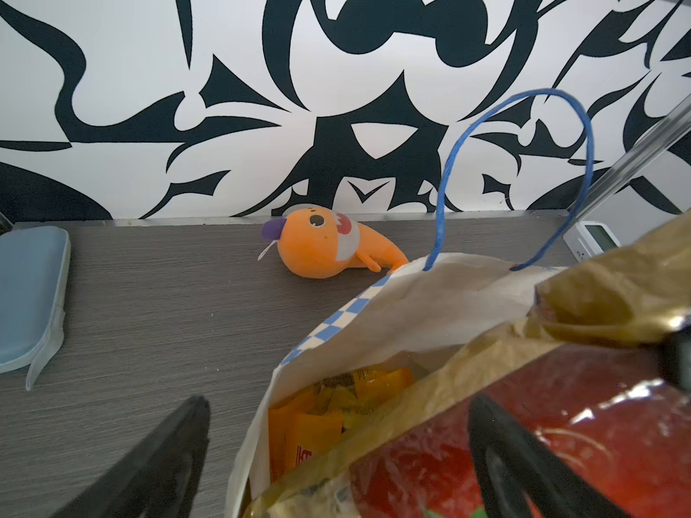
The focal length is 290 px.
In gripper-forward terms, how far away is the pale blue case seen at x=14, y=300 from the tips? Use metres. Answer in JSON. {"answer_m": 0.217}
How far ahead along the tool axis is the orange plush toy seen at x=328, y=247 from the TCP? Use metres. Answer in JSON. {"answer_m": 0.297}
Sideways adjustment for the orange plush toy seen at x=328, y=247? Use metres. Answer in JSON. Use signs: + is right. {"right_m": -0.006}
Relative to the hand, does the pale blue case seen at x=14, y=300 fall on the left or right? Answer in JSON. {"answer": "left"}
